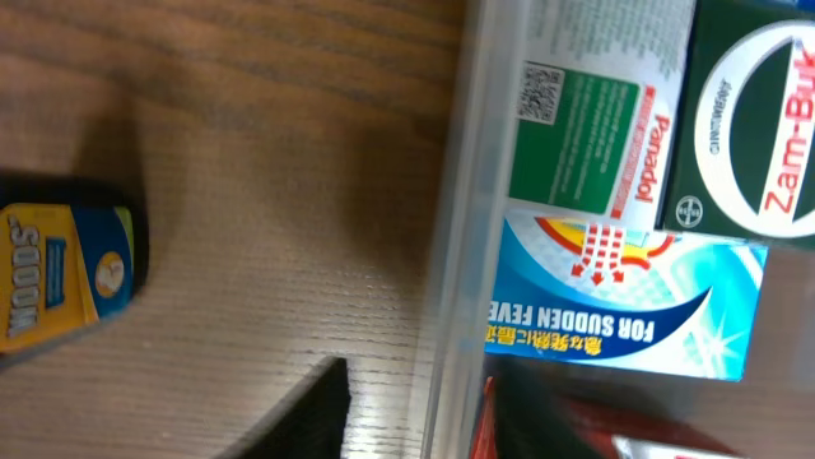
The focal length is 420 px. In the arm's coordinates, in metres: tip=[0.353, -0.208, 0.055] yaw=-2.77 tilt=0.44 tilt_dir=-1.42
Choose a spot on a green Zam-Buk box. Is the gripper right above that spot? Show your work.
Green Zam-Buk box: at (743, 186)
Going straight down, the gripper lands at: (391, 312)
Gap right in the image ≈ 0.090 m
Gap up in the image ≈ 0.046 m
Image right, in the arm's axes = (cos(yaw), sin(yaw)) = (cos(-2.77), sin(-2.77)) = (-0.932, -0.363)
Image up, in the arm's axes = (-sin(yaw), cos(yaw)) = (0.363, -0.932)
Move = gap right × image right + gap up × image up = 0.090 × (-0.932, -0.363) + 0.046 × (0.363, -0.932) = (-0.067, -0.076) m
New position = tip + move = (0.353, -0.208) + (-0.067, -0.076) = (0.286, -0.284) m
Length of the move = √((-0.067)² + (-0.076)²) = 0.101 m
Lined up (within 0.02 m)? 0.101 ≥ 0.02, so no
